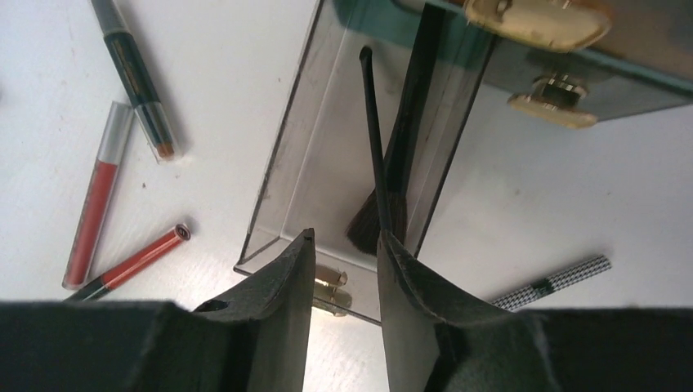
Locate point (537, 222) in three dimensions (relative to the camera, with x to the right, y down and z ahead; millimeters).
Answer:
(114, 16, 212)

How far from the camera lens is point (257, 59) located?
0.728 ft

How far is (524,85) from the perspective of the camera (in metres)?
0.184

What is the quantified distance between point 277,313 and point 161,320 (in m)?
0.038

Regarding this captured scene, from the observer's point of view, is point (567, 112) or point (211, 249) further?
point (211, 249)

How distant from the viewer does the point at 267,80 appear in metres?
0.222

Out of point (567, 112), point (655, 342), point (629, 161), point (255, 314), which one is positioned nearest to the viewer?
point (655, 342)

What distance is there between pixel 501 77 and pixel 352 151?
0.304 ft

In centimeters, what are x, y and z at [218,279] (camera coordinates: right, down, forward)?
(-8.8, 5.6, 23.7)

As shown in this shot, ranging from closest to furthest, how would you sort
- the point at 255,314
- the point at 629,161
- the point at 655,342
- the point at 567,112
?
the point at 655,342 → the point at 255,314 → the point at 567,112 → the point at 629,161

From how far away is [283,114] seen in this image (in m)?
0.222

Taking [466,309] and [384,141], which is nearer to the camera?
[466,309]

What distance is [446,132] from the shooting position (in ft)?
0.696

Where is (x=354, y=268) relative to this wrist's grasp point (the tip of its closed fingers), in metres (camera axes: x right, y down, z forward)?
(0.005, 0.029, 0.077)

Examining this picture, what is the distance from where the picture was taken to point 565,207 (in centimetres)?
21.0

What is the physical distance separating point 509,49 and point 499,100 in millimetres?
60

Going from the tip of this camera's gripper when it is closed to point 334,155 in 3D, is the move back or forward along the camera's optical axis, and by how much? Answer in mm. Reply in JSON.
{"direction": "forward", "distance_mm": 72}

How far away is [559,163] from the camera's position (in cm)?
20.8

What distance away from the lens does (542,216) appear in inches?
8.34

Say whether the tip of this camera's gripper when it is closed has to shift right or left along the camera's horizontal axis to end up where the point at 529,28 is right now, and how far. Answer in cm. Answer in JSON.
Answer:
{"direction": "right", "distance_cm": 5.7}

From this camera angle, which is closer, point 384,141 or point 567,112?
point 567,112

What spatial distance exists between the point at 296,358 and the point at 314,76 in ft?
0.565

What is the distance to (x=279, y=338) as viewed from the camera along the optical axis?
6.9 centimetres

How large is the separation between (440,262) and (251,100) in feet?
0.517

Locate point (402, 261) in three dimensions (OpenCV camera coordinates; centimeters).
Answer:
(1.6, 2.0, 10.8)

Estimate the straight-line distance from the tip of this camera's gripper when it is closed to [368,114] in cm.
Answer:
7.1

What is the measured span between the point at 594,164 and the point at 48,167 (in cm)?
35.7
